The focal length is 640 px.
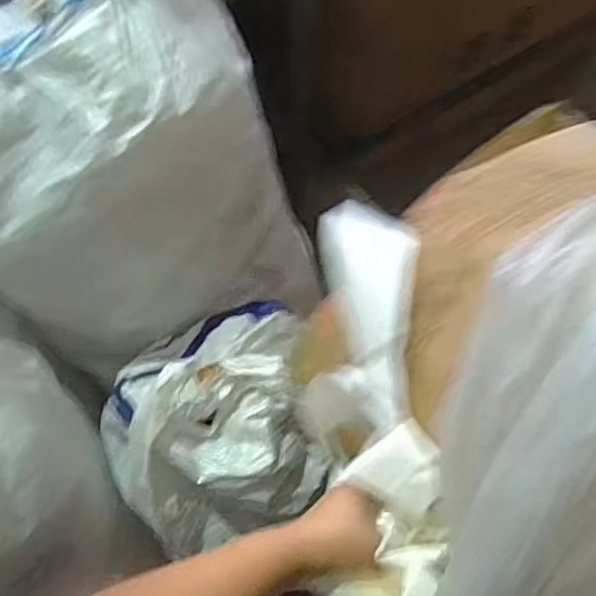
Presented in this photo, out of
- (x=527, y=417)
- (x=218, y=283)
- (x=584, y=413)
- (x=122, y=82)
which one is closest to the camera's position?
(x=584, y=413)

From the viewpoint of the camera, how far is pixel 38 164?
0.700m

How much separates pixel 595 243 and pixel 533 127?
378 mm

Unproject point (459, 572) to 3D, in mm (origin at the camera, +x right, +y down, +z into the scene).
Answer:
(102, 173, 383)

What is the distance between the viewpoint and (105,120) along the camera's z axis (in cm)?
68.8

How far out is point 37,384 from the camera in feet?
2.368

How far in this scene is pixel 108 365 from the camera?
95.0 centimetres

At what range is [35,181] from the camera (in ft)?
2.295

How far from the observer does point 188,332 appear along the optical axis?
92.5cm

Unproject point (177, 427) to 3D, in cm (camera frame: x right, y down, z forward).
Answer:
(-14.8, 16.2, 75.9)

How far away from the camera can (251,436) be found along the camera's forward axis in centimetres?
79.6

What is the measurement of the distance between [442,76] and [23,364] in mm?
1000

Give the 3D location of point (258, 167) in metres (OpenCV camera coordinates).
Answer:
(-0.054, -0.160, 0.873)

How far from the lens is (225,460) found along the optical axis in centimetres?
78.1

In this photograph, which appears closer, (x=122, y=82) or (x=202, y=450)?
(x=122, y=82)

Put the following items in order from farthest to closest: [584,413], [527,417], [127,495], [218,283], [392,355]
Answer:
1. [218,283]
2. [127,495]
3. [392,355]
4. [527,417]
5. [584,413]

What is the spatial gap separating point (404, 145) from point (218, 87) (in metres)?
0.732

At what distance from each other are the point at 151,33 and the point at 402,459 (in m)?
0.506

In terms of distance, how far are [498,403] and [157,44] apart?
0.526 meters

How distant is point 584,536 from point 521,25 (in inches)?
47.51

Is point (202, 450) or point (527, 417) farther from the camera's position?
point (202, 450)

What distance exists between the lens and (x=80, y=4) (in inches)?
27.51

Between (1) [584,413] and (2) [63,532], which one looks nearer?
(1) [584,413]
